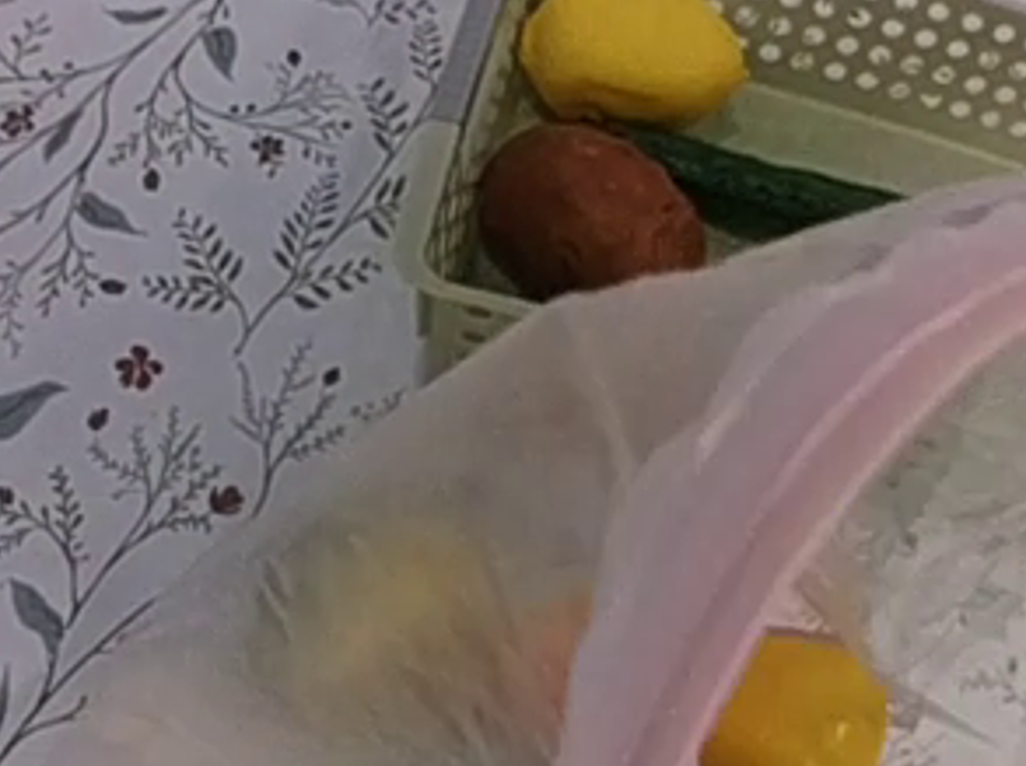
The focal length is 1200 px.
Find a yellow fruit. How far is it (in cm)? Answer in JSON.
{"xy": [621, 43], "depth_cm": 43.4}
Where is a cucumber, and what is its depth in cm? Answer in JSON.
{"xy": [744, 197], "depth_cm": 44.5}
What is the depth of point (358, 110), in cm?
46.4
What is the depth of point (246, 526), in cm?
37.6
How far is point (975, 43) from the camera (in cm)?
46.1
